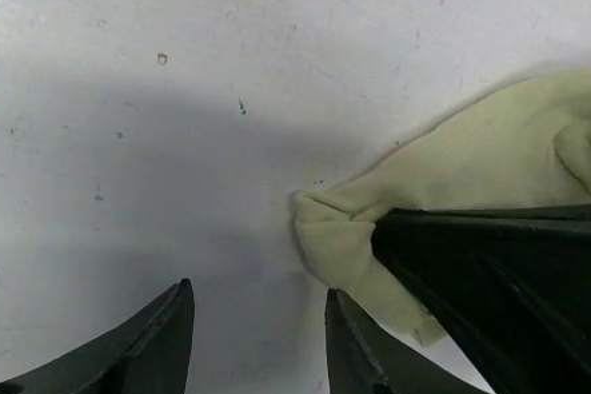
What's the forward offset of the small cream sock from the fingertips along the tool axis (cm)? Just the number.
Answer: 7.8
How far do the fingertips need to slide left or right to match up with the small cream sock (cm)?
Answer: right 11.2
